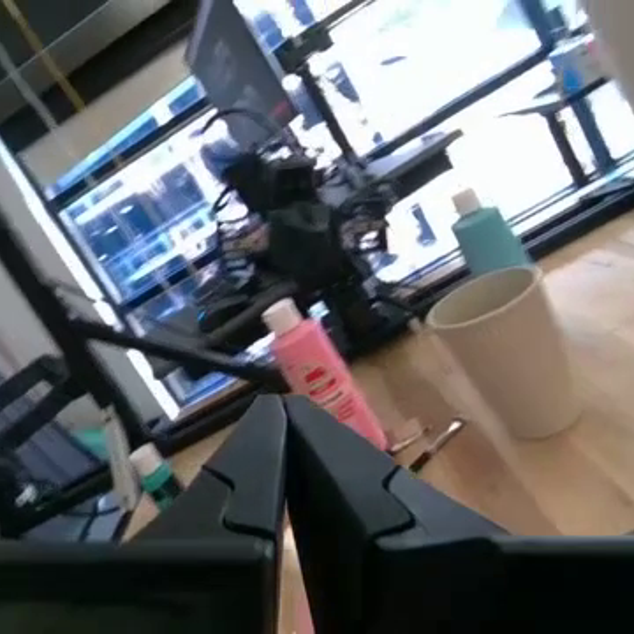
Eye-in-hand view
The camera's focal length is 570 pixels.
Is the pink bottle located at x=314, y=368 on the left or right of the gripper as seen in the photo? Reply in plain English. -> Aligning the TCP with the pink bottle located at x=314, y=368 requires a shift to the right.
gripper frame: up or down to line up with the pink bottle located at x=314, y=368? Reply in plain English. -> In the gripper's frame, pointing straight at the pink bottle located at x=314, y=368 requires the gripper to move down.
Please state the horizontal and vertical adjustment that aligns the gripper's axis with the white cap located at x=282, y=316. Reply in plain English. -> The in-plane displacement from the gripper axis to the white cap located at x=282, y=316 amounts to 3 cm right and 12 cm down.
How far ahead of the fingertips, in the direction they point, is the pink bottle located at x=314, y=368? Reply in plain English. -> The pink bottle located at x=314, y=368 lies ahead of the gripper tips, along the gripper axis, by 35 cm.
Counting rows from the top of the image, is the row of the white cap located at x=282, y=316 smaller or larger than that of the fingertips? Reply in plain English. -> The row number is smaller for the white cap located at x=282, y=316.
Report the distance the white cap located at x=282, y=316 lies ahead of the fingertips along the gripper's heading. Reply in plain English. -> Counting only the direction the gripper points, the white cap located at x=282, y=316 is ahead of the jaw tips by 37 cm.
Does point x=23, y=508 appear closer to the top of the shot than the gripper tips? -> No.
